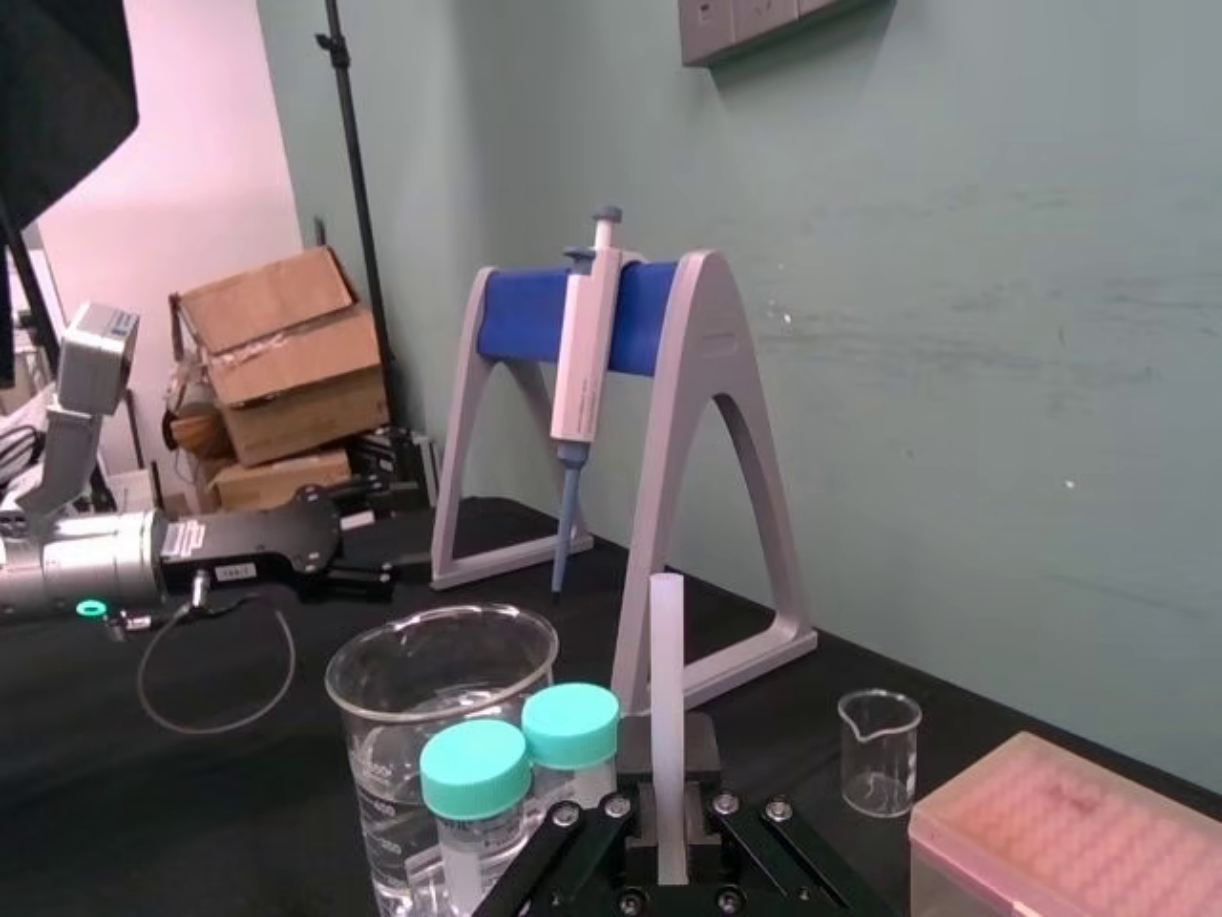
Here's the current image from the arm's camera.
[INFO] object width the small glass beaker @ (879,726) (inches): 1.3
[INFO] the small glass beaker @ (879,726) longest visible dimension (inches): 2.3
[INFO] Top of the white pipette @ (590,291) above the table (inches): 10.6
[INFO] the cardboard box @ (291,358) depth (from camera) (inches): 67.7
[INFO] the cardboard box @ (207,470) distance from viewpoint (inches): 82.2
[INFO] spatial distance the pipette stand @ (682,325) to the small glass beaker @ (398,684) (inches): 9.1
